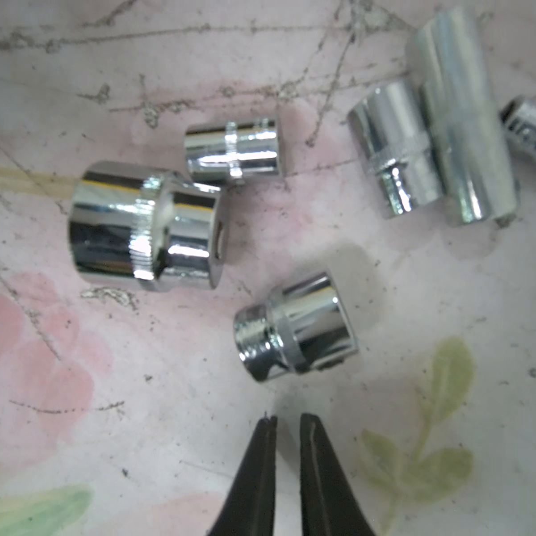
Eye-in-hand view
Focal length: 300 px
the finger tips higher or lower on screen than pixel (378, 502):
higher
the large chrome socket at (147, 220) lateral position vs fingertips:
0.03 m to the left
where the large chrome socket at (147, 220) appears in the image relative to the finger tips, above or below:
above
